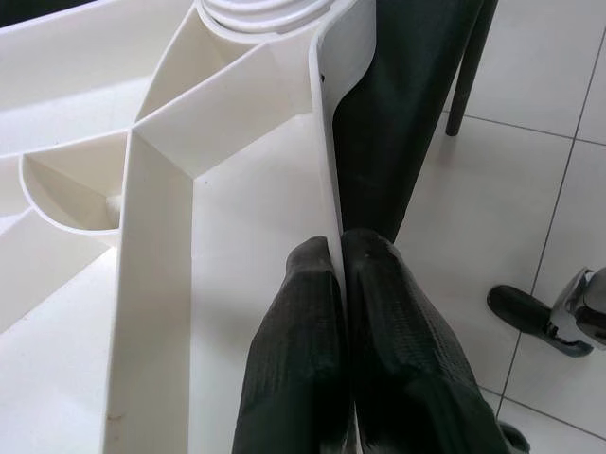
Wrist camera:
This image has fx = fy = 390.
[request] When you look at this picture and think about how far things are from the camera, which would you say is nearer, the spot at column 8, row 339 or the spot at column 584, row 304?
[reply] the spot at column 8, row 339
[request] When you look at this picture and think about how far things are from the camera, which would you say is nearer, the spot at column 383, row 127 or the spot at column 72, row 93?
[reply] the spot at column 383, row 127
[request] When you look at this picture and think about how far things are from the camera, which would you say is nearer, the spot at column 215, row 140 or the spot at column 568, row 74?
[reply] the spot at column 215, row 140
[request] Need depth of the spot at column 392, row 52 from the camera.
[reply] approx. 13.8 cm
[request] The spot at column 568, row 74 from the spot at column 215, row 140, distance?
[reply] approx. 99.5 cm
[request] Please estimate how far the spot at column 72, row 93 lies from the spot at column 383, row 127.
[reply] approx. 17.0 cm
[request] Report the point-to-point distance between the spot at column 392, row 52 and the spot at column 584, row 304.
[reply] approx. 51.4 cm
